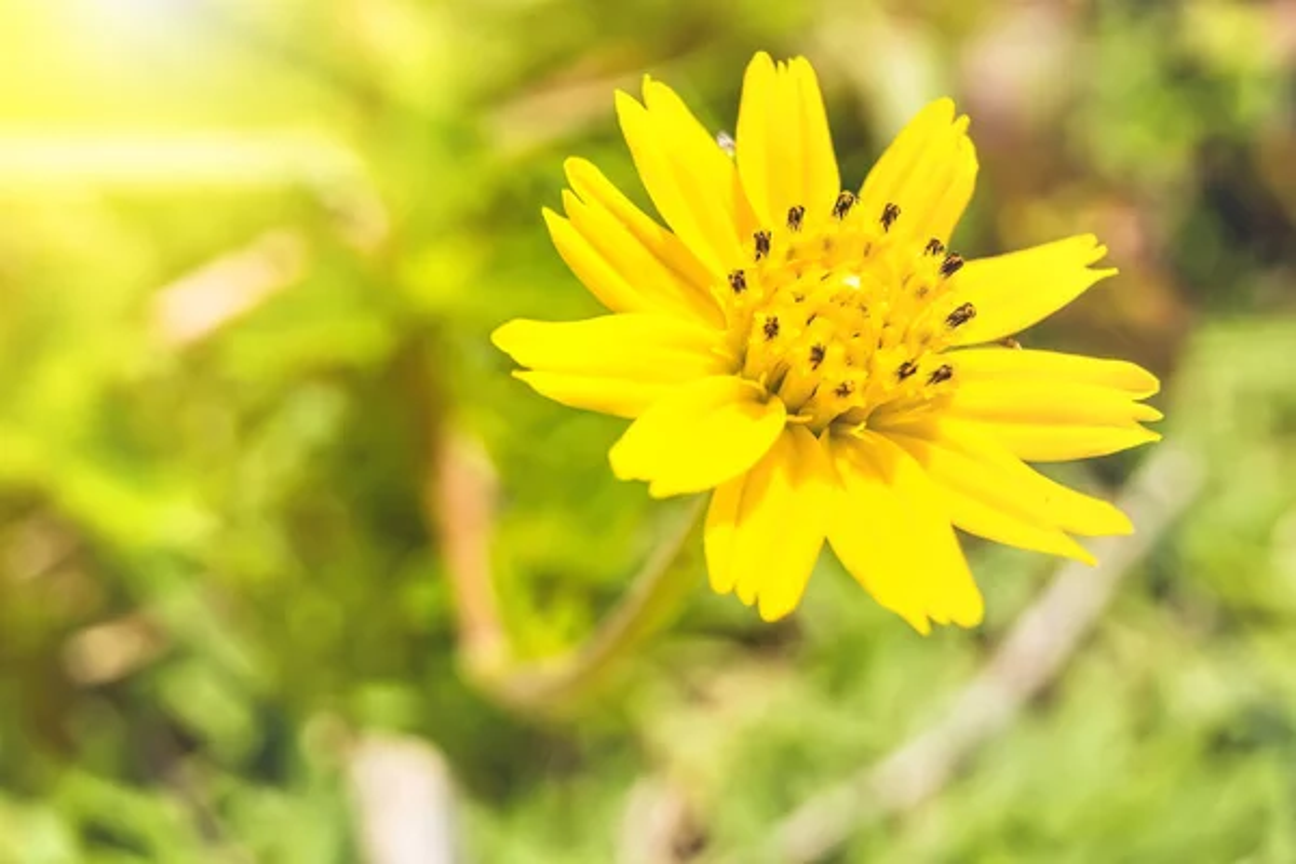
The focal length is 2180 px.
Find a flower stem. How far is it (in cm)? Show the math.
Position in the image: (608, 633)
Opposite edges: (510, 705), (700, 545)
Size in the image = sqrt((700 - 510)^2 + (705 - 545)^2) = 248 px
Real size: about 1.1 cm
Distance from the camera = focal length * real size / size in the image = 2180 * 1.1 / 248 = 9.7 cm
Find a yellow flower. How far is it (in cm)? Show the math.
Position in the image: (830, 353)
Opposite edges: (571, 178), (1102, 534)
Size in the image = sqrt((1102 - 571)^2 + (534 - 178)^2) = 639 px
Real size: about 2.4 cm
Distance from the camera = focal length * real size / size in the image = 2180 * 2.4 / 639 = 8.2 cm
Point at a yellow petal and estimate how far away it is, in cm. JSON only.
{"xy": [1016, 476], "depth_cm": 7.7}
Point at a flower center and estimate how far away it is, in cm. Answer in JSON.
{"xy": [845, 314], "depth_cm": 8.3}
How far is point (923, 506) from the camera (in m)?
0.078
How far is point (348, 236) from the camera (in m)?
0.136
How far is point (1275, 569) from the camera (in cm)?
14.3
